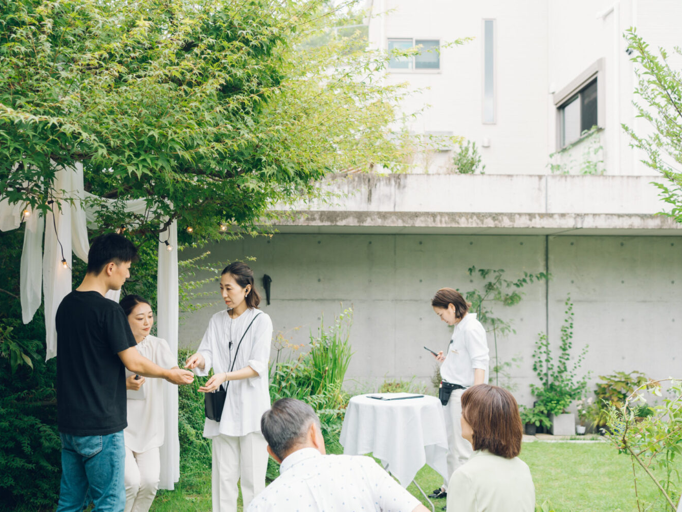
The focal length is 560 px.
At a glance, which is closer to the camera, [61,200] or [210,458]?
[61,200]

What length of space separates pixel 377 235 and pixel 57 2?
16.6 ft

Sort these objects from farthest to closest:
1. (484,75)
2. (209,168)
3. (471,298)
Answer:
(484,75), (471,298), (209,168)

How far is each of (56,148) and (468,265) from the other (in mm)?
5721

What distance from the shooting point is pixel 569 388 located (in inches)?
283

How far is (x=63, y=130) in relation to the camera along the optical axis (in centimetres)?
257

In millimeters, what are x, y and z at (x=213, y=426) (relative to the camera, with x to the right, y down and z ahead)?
(-776, 1035, 3404)

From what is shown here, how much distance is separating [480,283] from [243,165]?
489 centimetres

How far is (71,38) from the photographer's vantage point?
9.70 feet

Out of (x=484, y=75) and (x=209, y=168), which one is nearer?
(x=209, y=168)

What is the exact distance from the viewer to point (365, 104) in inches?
302

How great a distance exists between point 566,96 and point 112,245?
36.1 feet

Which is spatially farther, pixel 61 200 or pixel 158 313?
pixel 158 313

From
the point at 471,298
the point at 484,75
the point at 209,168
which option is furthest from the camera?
the point at 484,75

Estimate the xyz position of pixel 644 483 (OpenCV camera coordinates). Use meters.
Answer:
(2.68, 2.01, 4.97)

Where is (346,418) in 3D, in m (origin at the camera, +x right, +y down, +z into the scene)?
(0.04, 1.27, 4.40)

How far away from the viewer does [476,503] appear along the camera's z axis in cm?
206

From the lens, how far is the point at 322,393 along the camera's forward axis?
5.81 metres

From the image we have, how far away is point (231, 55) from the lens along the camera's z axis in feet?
11.0

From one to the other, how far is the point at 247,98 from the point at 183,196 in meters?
0.75

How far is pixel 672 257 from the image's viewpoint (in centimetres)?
746

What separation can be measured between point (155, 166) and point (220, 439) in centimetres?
166

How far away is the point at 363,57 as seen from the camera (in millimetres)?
7635
